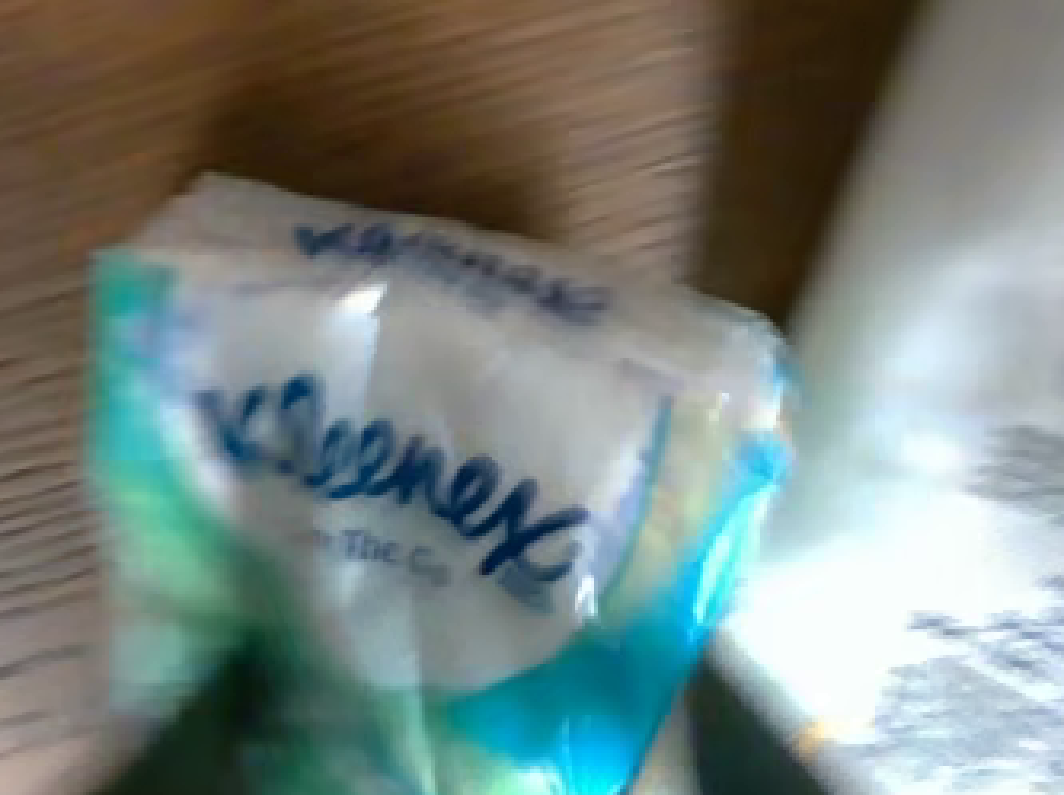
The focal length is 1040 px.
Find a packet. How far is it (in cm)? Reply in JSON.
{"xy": [442, 432], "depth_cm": 7.3}
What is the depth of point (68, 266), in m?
0.096
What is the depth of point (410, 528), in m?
0.074
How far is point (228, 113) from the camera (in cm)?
9.3
